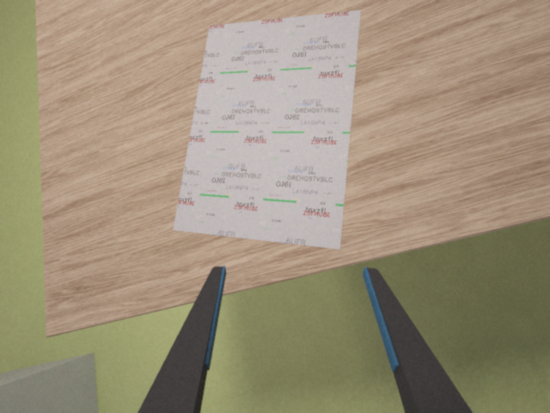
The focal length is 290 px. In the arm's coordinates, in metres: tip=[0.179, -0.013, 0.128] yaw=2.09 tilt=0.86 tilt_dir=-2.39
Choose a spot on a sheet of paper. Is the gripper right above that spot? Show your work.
Sheet of paper: at (272, 131)
Where the gripper would land, going straight down: (328, 264)
Error right in the picture ≈ -0.065 m
Error up in the picture ≈ 0.163 m
Picture right, in the arm's axes = (cos(yaw), sin(yaw)) = (cos(2.09), sin(2.09)) = (-0.496, 0.868)
Picture up, in the arm's axes = (-sin(yaw), cos(yaw)) = (-0.868, -0.496)
Move = error right × picture right + error up × picture up = -0.065 × (-0.496, 0.868) + 0.163 × (-0.868, -0.496) = (-0.109, -0.137) m
Target = tip + move = (0.179, -0.013) + (-0.109, -0.137) = (0.070, -0.150) m
Distance to move = √((-0.109)² + (-0.137)²) = 0.175 m
Lined up (within 0.02 m)? 0.175 ≥ 0.02, so no
